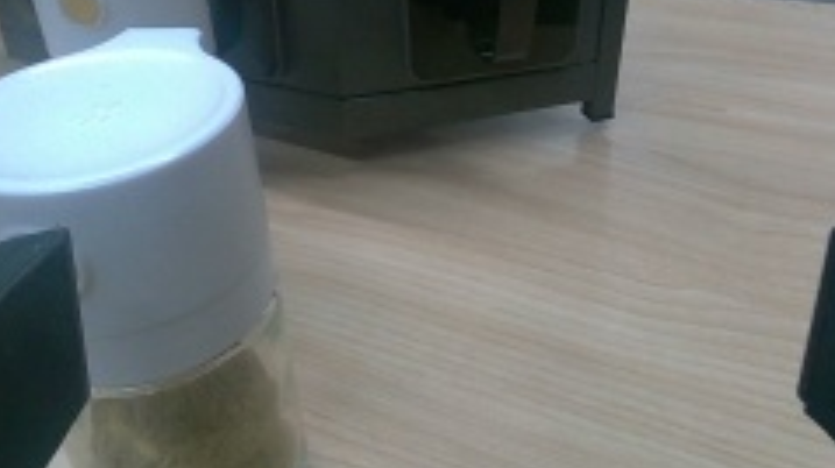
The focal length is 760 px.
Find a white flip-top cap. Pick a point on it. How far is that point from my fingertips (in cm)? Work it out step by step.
Where the fingertips would meet: at (436, 247), depth: about 11.2 cm
White flip-top cap: at (96, 144), depth: about 14.2 cm
Forward = object depth - fingertip depth = 14.2 - 11.2 = 3.0 cm
Right of the fingertips: about -6.1 cm
Down from the fingertips: about -1.7 cm
Distance = sqrt(forward^2 + right^2 + down^2) = sqrt(3.0^2 + (-6.1)^2 + (-1.7)^2) = 7.0 cm
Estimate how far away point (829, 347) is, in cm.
8.7
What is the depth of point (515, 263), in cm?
31.7
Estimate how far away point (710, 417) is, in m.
0.24
